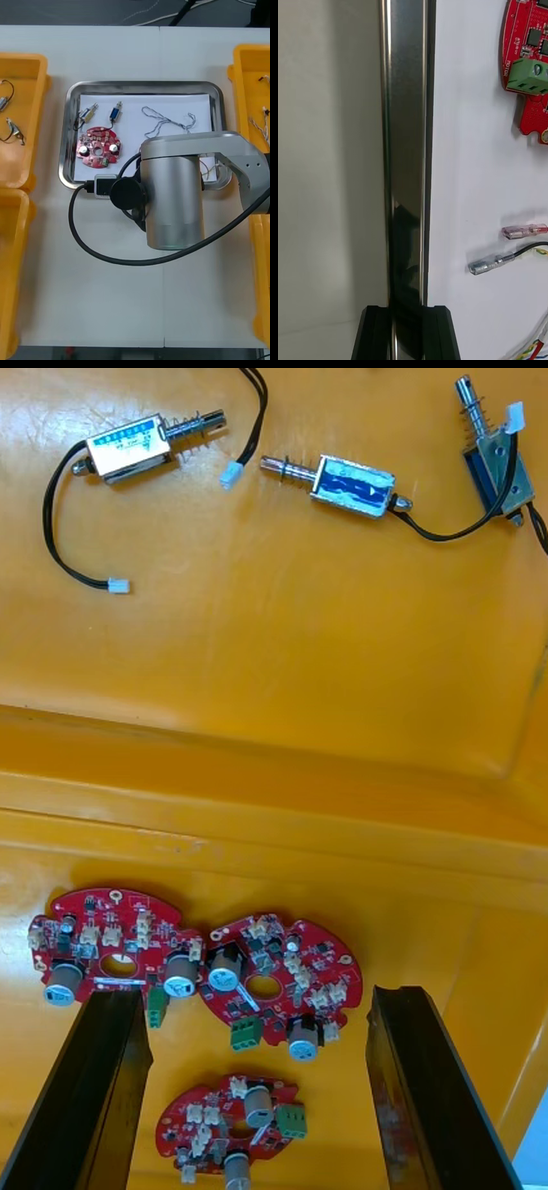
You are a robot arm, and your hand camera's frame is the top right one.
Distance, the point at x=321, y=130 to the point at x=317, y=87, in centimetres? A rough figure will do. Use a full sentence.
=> Measured in 3D, the distance from the point at x=321, y=130 to the point at x=317, y=87 is 2 centimetres.
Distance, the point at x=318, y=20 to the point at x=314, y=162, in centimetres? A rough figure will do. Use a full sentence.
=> Measured in 3D, the distance from the point at x=318, y=20 to the point at x=314, y=162 is 6 centimetres.
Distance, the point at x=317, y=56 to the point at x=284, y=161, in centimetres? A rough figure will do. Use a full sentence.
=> Measured in 3D, the distance from the point at x=317, y=56 to the point at x=284, y=161 is 5 centimetres.
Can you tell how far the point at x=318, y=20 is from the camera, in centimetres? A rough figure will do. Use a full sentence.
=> Measured from the camera, the point at x=318, y=20 is 10 centimetres away.
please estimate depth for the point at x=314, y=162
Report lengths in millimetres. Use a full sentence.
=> The distance between the lens and the point at x=314, y=162 is 118 millimetres.
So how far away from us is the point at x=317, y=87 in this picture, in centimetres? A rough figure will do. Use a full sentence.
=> The point at x=317, y=87 appears at a camera distance of 11 centimetres.
